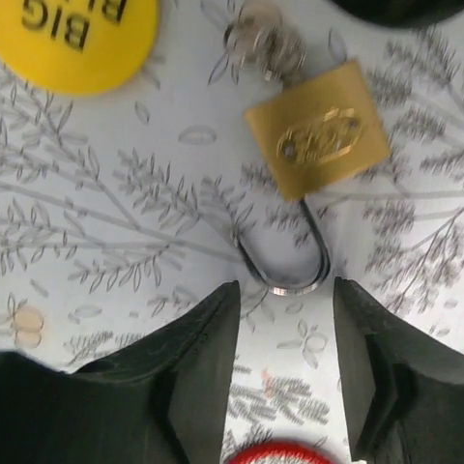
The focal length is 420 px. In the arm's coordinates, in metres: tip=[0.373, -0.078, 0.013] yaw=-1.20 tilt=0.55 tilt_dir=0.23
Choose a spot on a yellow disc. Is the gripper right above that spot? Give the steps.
Yellow disc: pixel (73, 43)
Spot straight below the gripper: (287, 285)
Offset right in the picture ≈ -0.061 m
Offset up in the picture ≈ 0.080 m
Picture right, in the arm's axes = (cos(yaw), sin(yaw)) = (cos(-1.20), sin(-1.20)) = (0.362, -0.932)
Picture up, in the arm's axes = (-sin(yaw), cos(yaw)) = (0.932, 0.362)
Move = offset right · picture right + offset up · picture up = -0.061 · (0.362, -0.932) + 0.080 · (0.932, 0.362) = (0.052, 0.086) m
Target = tip + move = (0.373, -0.078) + (0.052, 0.086) = (0.425, 0.008) m
Distance to move = √(0.052² + 0.086²) = 0.100 m
Lined up (within 0.02 m)? 0.100 ≥ 0.02, so no
